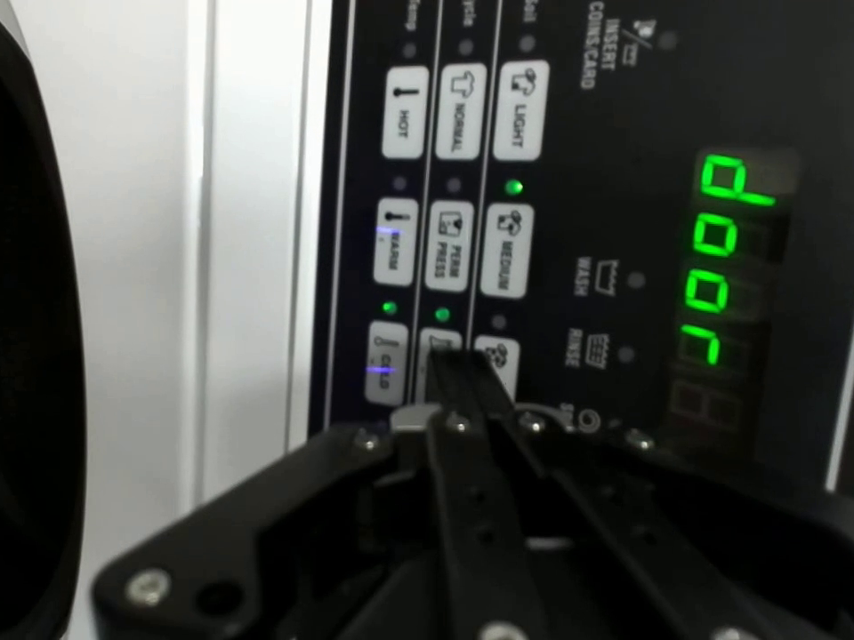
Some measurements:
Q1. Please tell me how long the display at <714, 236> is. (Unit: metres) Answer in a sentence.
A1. Based on the photo, the length of the display at <714, 236> is estimated at 0.065m.

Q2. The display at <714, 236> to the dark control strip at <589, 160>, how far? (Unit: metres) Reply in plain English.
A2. Straight-line distance, the display at <714, 236> to the dark control strip at <589, 160>: 0.035m.

